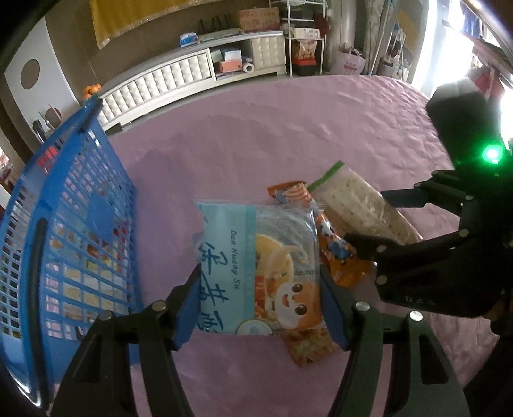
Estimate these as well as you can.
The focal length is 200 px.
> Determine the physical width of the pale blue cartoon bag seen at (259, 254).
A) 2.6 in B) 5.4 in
A) 2.6 in
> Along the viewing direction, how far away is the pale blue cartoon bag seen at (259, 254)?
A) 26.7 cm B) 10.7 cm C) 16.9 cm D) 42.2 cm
B) 10.7 cm
